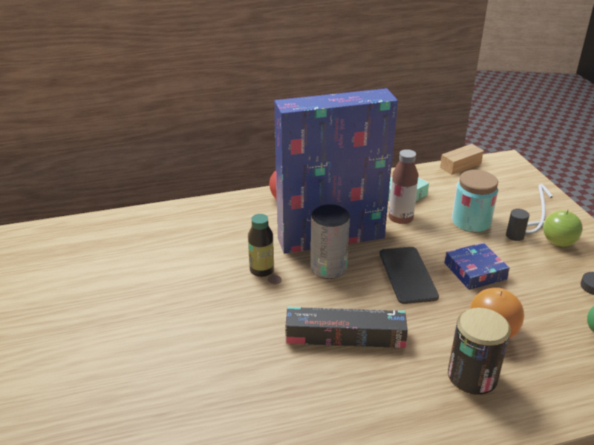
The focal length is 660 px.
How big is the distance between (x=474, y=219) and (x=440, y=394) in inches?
16.67

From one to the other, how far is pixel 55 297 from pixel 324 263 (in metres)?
0.468

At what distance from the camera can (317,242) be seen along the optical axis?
113.5cm

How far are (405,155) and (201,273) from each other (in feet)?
1.443

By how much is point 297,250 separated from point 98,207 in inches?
24.76

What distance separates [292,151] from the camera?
1.114 meters

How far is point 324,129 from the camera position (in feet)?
3.625

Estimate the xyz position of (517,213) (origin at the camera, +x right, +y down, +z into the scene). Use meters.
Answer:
(0.420, -0.016, 1.249)

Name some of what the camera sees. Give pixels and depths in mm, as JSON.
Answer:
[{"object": "bottle", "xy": [404, 189], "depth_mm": 1268}, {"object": "can", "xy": [478, 351], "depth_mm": 905}, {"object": "block", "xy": [461, 159], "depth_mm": 1463}]

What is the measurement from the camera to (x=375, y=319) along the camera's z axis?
103.3cm

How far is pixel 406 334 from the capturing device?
3.339 feet

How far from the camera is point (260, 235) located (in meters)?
1.133

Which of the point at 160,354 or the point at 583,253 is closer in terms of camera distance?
the point at 160,354

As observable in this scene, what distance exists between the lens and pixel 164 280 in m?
1.171

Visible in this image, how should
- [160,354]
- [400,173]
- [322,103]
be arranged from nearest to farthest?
[160,354] → [322,103] → [400,173]

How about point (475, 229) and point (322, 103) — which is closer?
point (322, 103)

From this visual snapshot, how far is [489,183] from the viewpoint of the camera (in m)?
1.246

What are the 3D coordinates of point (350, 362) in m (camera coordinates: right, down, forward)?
(0.082, 0.215, 1.011)
